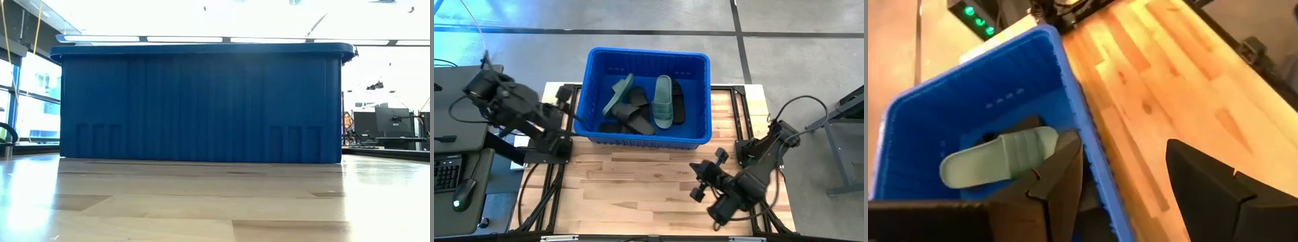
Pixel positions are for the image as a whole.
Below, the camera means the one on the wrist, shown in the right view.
- How much is the width of the green slide @ column 1000, row 157? Round it.
- 4 inches.
- how big is the green slide @ column 1000, row 157 lengthwise
Round it.
- 11 inches.
- I want to know how far the bin @ column 954, row 100 is from the camera. Round it.
- 24 inches.
- How far from the camera would you say the green slide @ column 1000, row 157 is? Round it.
- 22 inches.
